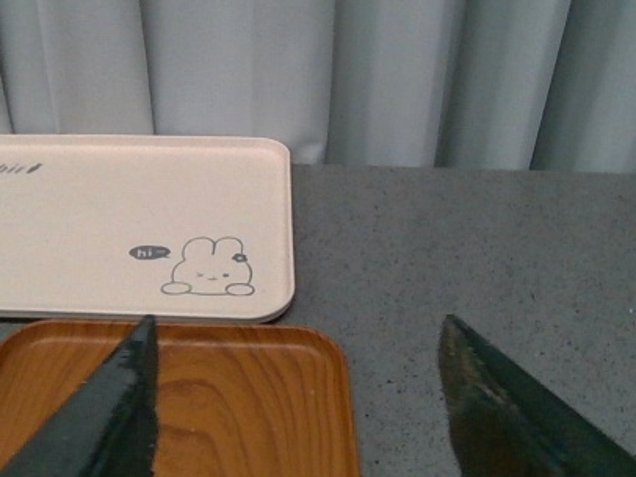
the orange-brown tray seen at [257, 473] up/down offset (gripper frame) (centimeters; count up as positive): -22.9
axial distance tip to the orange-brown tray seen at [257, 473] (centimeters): 13.7
